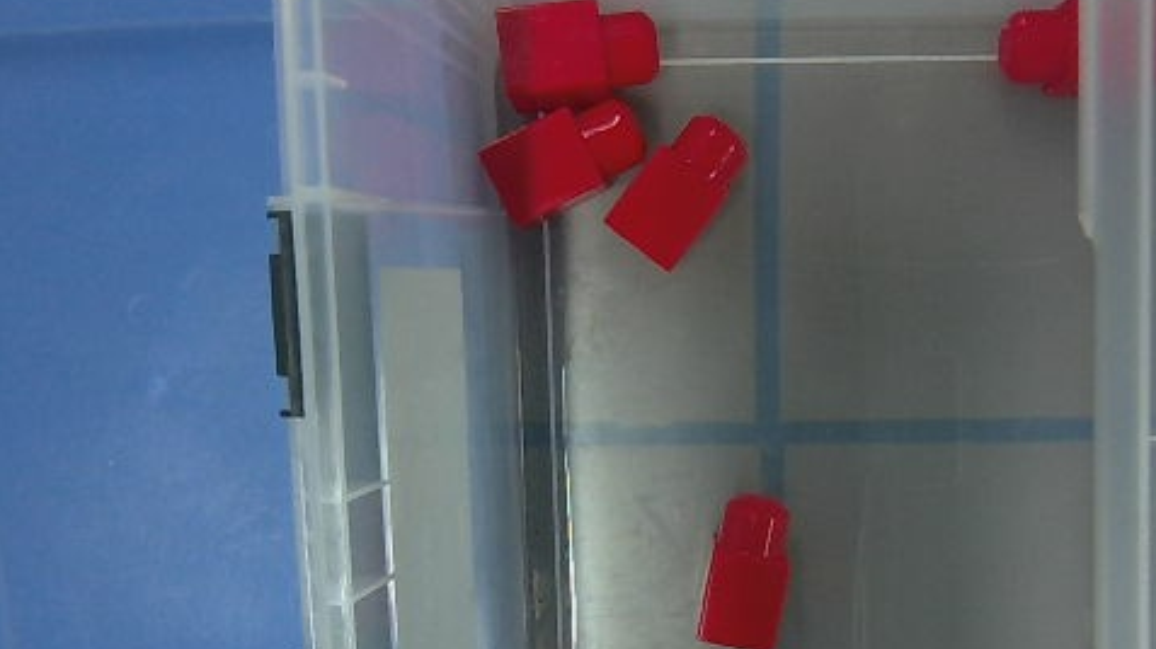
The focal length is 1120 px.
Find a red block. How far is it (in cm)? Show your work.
Location: (672, 199)
Edges: (636, 244), (731, 128)
Size in pixels = sqrt((731 - 636)^2 + (244 - 128)^2) = 150 px
True size: about 5.6 cm
Distance from the camera = focal length * true size / size in pixels = 1120 * 5.6 / 150 = 41.8 cm
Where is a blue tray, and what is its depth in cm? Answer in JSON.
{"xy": [112, 635], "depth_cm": 47.1}
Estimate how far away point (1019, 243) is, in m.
0.45
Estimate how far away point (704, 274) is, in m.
0.45
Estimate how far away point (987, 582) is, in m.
0.47
